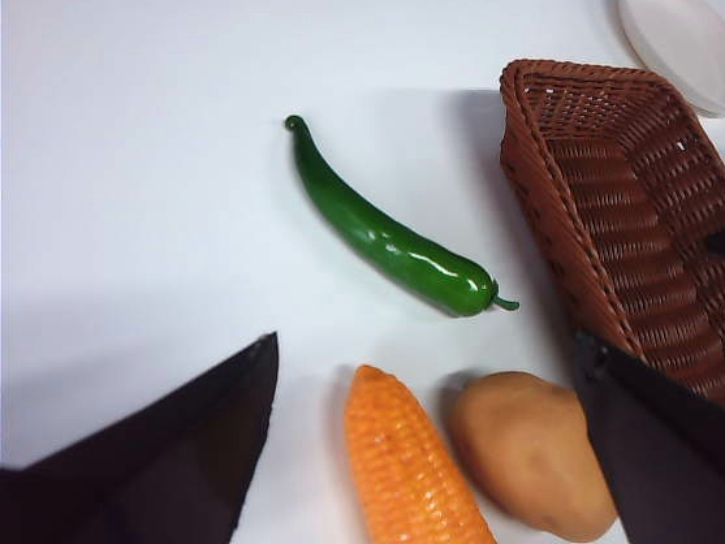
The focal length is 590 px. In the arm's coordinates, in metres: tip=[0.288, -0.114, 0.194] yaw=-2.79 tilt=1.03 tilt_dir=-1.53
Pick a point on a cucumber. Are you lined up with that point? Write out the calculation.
Cucumber: at (388, 236)
Going straight down, the gripper lands at: (250, 494)
Error right in the image ≈ 0.046 m
Error up in the image ≈ 0.129 m
Image right, in the arm's axes = (cos(yaw), sin(yaw)) = (cos(-2.79), sin(-2.79)) = (-0.939, -0.344)
Image up, in the arm's axes = (-sin(yaw), cos(yaw)) = (0.344, -0.939)
Move = error right · image right + error up · image up = 0.046 · (-0.939, -0.344) + 0.129 · (0.344, -0.939) = (0.001, -0.137) m
Goal = tip + move = (0.288, -0.114) + (0.001, -0.137) = (0.289, -0.251) m
Distance to move = √(0.001² + (-0.137)²) = 0.137 m
Lined up (within 0.02 m)? 0.137 ≥ 0.02, so no
